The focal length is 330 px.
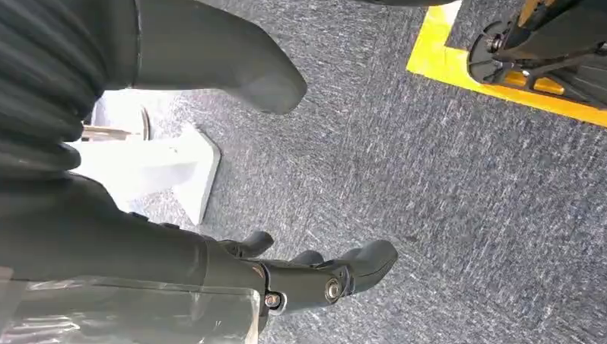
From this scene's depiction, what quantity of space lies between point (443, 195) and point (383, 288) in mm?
231

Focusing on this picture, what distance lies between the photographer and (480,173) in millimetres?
537

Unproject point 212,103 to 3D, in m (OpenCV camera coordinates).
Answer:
(-0.319, -0.239, 1.158)

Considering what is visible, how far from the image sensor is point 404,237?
0.635 meters

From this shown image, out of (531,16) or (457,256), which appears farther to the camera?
(457,256)

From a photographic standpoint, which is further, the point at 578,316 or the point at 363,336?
the point at 363,336

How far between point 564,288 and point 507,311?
88 mm

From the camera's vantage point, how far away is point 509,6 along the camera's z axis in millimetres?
506

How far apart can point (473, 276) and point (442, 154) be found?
0.702 feet

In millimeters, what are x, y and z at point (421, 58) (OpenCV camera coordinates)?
(222, -212, 611)

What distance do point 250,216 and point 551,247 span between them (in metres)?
0.748

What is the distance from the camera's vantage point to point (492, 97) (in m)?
0.525

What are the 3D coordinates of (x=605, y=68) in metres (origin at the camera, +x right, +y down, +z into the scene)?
(0.384, -0.132, 0.410)

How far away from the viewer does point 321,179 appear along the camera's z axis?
31.32 inches

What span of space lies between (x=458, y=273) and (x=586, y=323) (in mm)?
173

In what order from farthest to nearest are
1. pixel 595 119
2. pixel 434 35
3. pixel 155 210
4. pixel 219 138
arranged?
pixel 155 210 → pixel 219 138 → pixel 434 35 → pixel 595 119

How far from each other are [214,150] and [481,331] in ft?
2.937

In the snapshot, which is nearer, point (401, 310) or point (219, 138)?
point (401, 310)

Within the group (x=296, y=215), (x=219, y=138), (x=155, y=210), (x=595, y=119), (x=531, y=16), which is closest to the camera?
(x=531, y=16)

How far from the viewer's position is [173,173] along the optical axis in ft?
3.567

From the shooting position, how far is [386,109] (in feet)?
2.185

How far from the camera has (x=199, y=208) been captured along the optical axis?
117.3 cm

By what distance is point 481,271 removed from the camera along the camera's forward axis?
534mm
